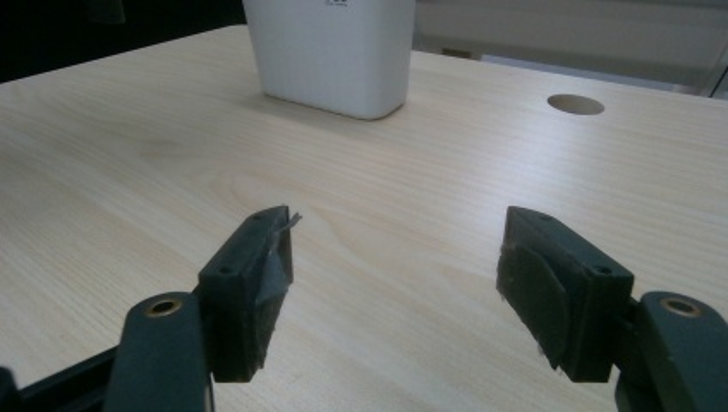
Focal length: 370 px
Please tell me the depth of the holder at 332,54 as seen from the camera. In cm, please. Return JSON. -> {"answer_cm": 30.0}
How far would I have to move to get from the holder at 332,54 to point 244,91 in a straight line (cm)? Return JSON. -> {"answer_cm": 13.0}
How long would a straight line from point 289,390 to point 277,114 be (cm)? Return JSON. -> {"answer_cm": 25.7}
Give the depth of point 424,390 relative to the camera. In cm, please. Return JSON. -> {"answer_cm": 14.2}
From the camera, how far is point 277,114 (cm)? Return JSON. -> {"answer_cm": 34.2}
